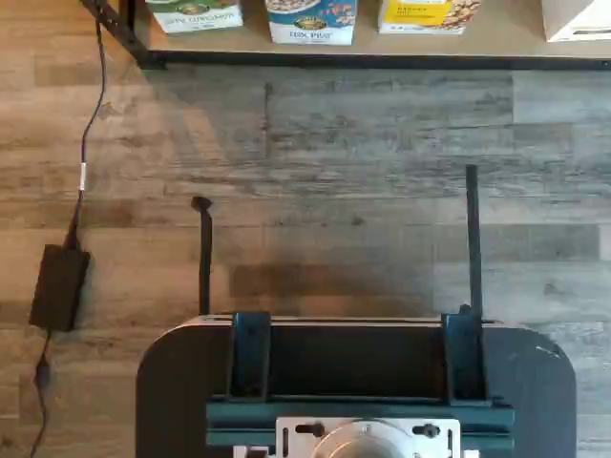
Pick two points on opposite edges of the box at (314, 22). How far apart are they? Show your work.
Physical size ≈ 12.2 cm
Edge pixels: (269, 22), (354, 22)
Size in the image = 354 - 269 = 85 px
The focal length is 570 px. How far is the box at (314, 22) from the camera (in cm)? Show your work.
Distance from the camera = focal length * physical size / size in the image = 570 * 12.2 / 85 = 81.8 cm
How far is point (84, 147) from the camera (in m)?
1.001
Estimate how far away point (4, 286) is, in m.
1.002
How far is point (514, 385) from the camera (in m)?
0.653
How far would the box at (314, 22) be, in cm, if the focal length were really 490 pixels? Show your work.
Distance from the camera = focal length * physical size / size in the image = 490 * 12.2 / 85 = 70.3 cm
